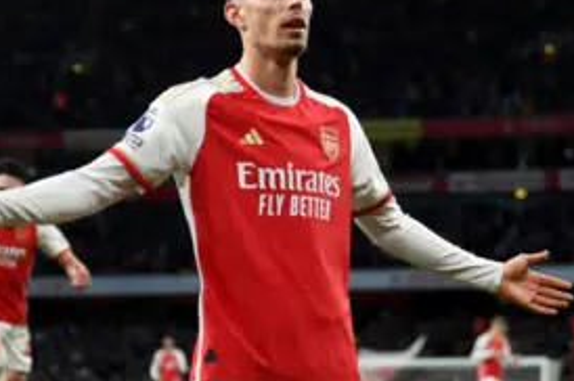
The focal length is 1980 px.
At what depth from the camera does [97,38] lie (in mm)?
58396

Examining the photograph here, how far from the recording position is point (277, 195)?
801cm

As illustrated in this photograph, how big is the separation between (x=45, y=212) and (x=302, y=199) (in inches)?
46.8

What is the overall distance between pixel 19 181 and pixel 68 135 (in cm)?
3892

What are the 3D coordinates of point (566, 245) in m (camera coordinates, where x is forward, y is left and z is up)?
(51.42, -7.25, -1.44)

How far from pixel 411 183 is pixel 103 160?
154 ft

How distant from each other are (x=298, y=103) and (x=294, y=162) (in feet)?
0.97

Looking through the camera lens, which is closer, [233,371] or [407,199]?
[233,371]

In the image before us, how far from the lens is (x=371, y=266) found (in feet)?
173

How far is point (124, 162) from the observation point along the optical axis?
776cm

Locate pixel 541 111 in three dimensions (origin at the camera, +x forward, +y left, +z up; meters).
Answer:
(52.32, -6.72, 2.08)

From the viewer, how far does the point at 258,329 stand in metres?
7.81

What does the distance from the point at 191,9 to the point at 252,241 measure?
50378 millimetres

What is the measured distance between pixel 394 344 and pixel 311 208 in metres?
42.5

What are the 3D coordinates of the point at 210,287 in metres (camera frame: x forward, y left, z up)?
(7.95, 0.31, -0.39)

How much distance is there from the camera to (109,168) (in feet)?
25.2

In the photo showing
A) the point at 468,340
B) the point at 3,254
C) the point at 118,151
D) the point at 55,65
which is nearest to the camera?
the point at 118,151

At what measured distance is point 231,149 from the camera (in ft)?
26.3

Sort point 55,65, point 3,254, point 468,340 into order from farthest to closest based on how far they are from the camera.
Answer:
point 55,65, point 468,340, point 3,254

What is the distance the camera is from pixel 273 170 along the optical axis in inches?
316

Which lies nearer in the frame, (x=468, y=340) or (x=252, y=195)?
(x=252, y=195)

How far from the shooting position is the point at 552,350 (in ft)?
157

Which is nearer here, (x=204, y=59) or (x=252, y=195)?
(x=252, y=195)
